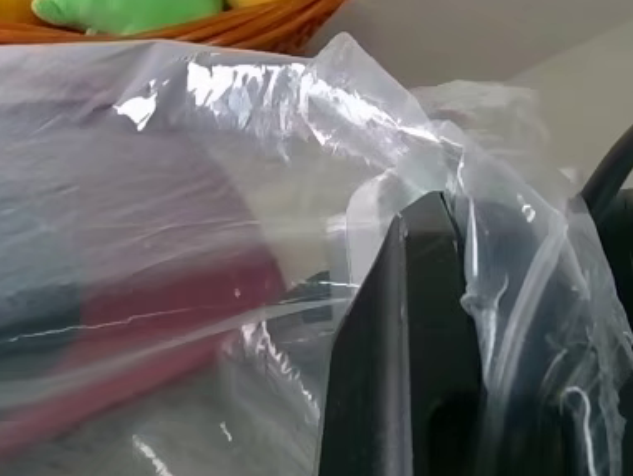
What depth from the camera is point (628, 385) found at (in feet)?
0.20

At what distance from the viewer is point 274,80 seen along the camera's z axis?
0.15 metres

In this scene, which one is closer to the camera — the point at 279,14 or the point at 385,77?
the point at 385,77

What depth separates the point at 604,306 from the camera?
67 millimetres

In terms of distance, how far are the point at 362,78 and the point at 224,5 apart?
0.26m

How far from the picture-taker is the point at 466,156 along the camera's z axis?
0.353ft

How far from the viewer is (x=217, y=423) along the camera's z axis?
15.9 centimetres

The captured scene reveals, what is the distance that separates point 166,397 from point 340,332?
0.335 ft

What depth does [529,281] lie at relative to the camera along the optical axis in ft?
0.23

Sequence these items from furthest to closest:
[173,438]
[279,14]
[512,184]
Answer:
[279,14]
[173,438]
[512,184]

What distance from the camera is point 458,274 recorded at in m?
0.07

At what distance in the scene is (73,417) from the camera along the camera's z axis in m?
0.17

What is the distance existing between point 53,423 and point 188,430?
0.113 feet

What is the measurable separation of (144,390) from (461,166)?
0.10m

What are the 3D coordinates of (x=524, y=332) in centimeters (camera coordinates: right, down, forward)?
(2.1, 1.0, 6.5)

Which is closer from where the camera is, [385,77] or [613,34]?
[385,77]

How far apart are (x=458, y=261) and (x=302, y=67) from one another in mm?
84

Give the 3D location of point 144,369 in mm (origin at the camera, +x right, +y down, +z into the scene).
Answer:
(-42, 32, 169)

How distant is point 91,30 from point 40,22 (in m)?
0.04

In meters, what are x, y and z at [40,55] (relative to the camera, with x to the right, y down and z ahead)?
(-0.082, -0.055, 0.202)

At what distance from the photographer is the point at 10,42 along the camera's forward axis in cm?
29.5

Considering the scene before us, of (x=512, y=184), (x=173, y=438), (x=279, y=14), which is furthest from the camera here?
(x=279, y=14)
